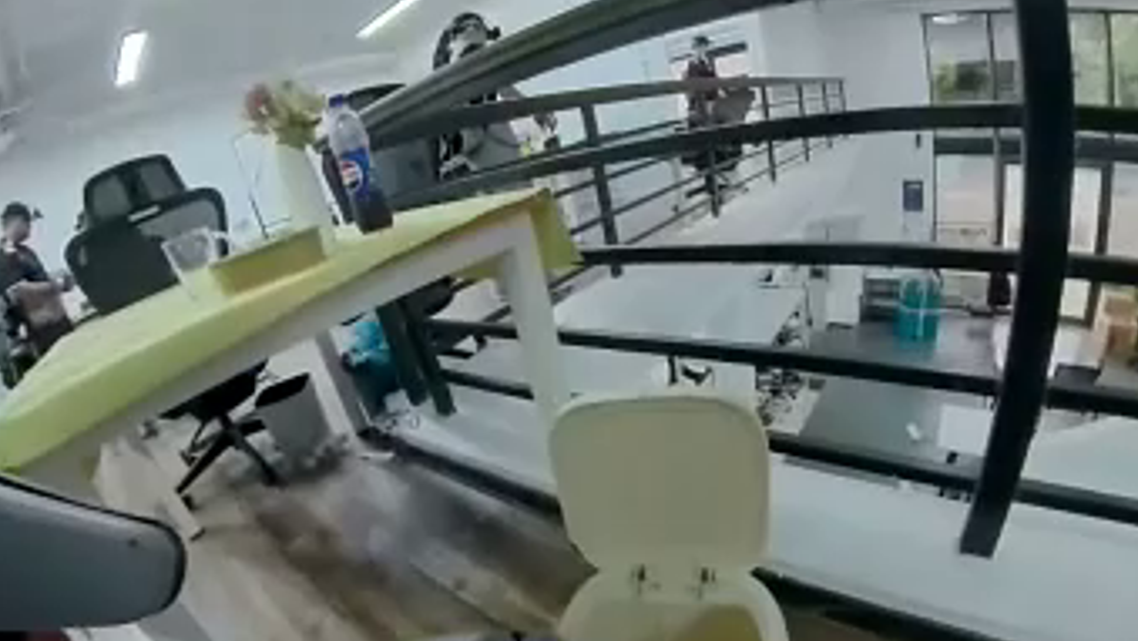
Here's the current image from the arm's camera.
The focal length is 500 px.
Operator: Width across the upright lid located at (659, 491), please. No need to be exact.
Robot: About 18 cm, judging by the image.
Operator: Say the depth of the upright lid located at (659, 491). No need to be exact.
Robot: Roughly 43 cm from the viewpoint.
